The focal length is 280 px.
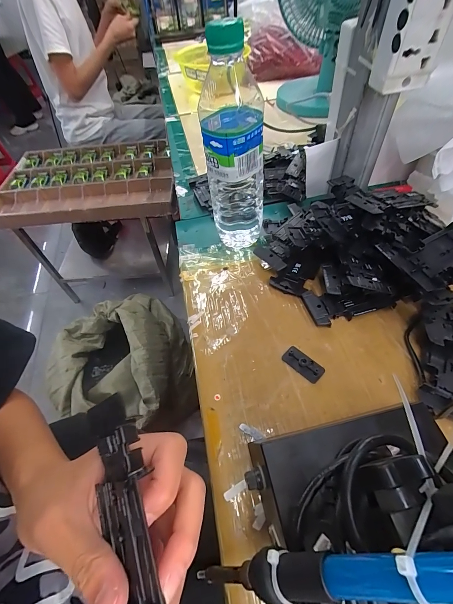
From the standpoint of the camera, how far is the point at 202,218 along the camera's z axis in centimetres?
43.2

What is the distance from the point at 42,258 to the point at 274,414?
119.8 centimetres

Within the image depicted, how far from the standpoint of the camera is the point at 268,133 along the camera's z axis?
542mm

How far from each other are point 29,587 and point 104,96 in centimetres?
146.9

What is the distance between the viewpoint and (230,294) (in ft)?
1.132

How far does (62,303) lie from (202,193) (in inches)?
48.89

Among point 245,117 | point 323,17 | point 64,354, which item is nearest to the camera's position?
point 245,117

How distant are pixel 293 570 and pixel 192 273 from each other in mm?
300

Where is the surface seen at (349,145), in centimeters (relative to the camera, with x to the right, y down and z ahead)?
(15.8, -20.1, 36.4)

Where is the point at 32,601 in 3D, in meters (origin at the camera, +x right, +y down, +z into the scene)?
(-0.175, 0.270, 0.254)

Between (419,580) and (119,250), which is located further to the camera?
(119,250)

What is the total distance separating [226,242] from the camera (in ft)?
1.322

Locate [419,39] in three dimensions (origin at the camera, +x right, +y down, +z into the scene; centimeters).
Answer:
(17.8, -24.1, 25.9)

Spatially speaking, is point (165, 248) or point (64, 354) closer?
point (64, 354)

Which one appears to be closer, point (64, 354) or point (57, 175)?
point (64, 354)

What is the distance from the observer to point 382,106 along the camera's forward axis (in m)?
0.323

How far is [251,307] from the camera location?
33.3 centimetres

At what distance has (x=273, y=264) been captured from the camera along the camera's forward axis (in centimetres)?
34.6

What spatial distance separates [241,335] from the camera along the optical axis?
1.022ft

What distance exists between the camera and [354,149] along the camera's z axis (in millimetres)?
366

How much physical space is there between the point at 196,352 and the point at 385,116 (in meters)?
0.355

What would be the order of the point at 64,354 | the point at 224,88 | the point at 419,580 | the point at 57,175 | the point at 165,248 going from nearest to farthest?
the point at 419,580 → the point at 224,88 → the point at 64,354 → the point at 57,175 → the point at 165,248

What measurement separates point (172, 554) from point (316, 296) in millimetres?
265
